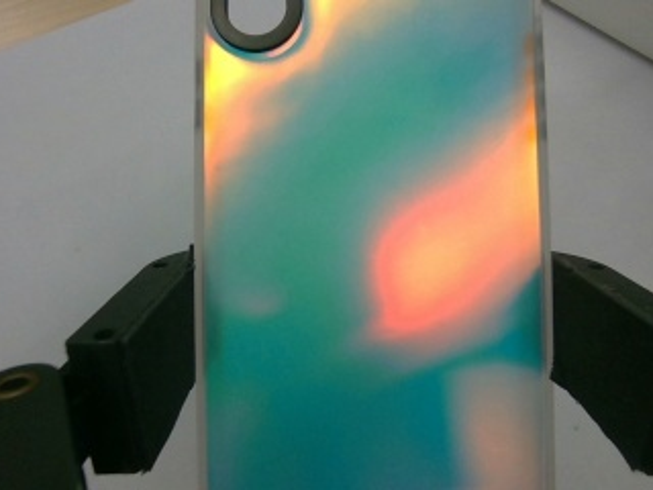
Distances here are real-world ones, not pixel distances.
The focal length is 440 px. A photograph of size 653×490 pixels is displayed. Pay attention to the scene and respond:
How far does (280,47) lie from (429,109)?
0.096ft

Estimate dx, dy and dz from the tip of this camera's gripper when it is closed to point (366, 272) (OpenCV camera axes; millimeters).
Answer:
(-5, -3, -35)

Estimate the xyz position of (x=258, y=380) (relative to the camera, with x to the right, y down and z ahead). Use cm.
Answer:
(-1.2, 2.4, 7.8)

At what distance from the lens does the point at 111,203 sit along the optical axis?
0.708ft

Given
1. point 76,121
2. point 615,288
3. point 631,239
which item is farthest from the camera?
point 76,121

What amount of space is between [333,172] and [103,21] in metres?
0.295

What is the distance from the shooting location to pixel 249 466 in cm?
7.7

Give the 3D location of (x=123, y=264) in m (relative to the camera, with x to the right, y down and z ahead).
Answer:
(-0.090, 0.009, 0.198)

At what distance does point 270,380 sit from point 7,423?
3.7 cm

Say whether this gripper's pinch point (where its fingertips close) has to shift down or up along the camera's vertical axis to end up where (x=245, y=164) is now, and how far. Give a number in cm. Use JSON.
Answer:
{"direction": "up", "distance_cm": 2.2}

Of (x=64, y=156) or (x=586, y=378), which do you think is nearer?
(x=586, y=378)

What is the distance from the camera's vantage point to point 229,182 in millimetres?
79

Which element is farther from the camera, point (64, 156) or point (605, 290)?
point (64, 156)

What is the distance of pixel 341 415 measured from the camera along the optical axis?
0.257 ft

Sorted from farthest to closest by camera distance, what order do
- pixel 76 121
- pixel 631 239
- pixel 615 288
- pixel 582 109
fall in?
pixel 582 109 > pixel 76 121 > pixel 631 239 > pixel 615 288

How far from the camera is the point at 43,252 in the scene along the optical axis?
0.199 metres

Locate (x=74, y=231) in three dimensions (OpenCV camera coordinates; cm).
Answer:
(-11.6, -0.6, 20.6)

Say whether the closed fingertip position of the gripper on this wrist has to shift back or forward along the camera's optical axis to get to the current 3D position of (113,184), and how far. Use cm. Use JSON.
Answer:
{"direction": "forward", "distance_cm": 10.9}

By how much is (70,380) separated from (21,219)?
0.179 metres

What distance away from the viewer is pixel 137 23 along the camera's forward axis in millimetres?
294

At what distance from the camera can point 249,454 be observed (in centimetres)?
7.7

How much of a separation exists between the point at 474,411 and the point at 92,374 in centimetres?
6.4

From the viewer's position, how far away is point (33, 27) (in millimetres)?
312

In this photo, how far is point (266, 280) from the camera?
0.078 m

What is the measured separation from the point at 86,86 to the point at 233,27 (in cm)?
22.3

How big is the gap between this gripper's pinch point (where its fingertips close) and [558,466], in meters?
0.118
